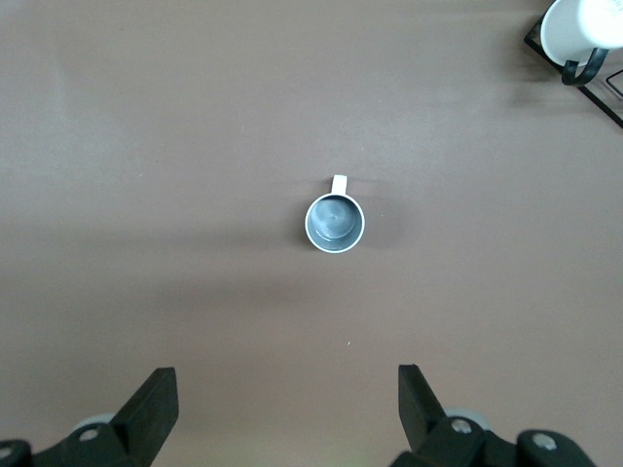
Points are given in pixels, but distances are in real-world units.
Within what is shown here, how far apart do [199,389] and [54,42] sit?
629 mm

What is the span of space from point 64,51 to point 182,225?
0.33m

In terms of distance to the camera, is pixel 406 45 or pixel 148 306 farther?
pixel 148 306

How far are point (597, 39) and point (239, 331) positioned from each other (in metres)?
0.64

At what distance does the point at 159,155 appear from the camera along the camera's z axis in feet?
2.03

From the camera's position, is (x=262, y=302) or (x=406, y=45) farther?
(x=262, y=302)

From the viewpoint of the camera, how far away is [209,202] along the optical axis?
2.054 ft

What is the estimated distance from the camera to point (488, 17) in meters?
0.56

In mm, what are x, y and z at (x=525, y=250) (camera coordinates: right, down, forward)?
(347, 25, 615)

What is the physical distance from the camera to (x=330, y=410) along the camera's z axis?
673 mm

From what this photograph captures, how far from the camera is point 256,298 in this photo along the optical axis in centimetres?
64.7

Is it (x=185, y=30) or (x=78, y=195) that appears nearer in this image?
(x=185, y=30)

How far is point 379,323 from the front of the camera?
0.65m

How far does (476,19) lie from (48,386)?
965 millimetres

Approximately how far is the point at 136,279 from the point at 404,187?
48.2 centimetres

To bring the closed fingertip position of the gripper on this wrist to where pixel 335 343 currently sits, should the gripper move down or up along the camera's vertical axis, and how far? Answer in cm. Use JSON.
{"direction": "down", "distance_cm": 12.9}

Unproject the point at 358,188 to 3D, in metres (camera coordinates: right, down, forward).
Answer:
(0.073, -0.076, 0.612)

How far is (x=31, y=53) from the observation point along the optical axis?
0.60 m

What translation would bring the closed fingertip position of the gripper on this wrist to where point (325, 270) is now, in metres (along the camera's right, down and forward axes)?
(0.030, 0.001, 0.471)

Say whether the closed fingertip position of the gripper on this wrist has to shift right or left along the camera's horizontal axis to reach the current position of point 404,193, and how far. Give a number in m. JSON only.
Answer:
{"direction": "right", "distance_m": 0.157}

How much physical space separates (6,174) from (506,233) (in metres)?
0.84

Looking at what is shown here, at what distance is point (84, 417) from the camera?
0.70 metres

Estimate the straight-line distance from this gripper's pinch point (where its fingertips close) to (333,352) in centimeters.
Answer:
51.5

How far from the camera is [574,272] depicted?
2.023 ft

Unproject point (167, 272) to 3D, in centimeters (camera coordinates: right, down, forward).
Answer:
(-25.2, 6.5, 64.8)
